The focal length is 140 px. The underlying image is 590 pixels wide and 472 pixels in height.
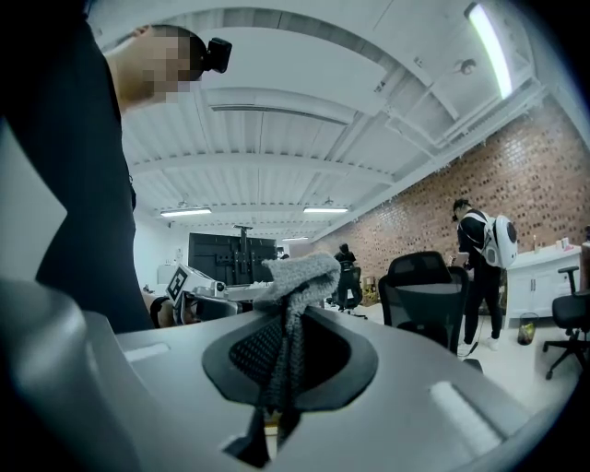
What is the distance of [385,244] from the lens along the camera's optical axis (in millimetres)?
3041

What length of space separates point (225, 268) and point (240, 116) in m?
1.853

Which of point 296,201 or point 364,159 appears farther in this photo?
point 296,201

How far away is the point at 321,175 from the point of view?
2.638 meters

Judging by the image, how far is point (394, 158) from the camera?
2.157 m

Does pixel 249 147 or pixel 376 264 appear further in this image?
pixel 376 264

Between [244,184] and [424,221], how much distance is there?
363.8cm

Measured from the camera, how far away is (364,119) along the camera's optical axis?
1.439 m

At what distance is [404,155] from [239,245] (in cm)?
327.1

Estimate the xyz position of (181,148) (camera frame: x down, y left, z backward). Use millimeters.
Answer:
(-1290, 1698, -1528)

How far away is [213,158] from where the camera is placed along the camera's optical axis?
179.3cm

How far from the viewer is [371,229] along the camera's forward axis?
3512 mm

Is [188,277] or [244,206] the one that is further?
[244,206]

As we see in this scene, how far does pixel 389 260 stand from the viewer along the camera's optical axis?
2.920 meters

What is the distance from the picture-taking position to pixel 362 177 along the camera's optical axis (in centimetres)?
253.9

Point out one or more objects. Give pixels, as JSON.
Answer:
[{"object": "chair", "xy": [424, 295]}, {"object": "grey cloth", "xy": [296, 276]}]

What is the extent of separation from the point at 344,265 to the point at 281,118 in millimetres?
2438

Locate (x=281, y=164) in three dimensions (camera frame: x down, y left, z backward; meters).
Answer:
(-1.122, 0.217, -2.060)
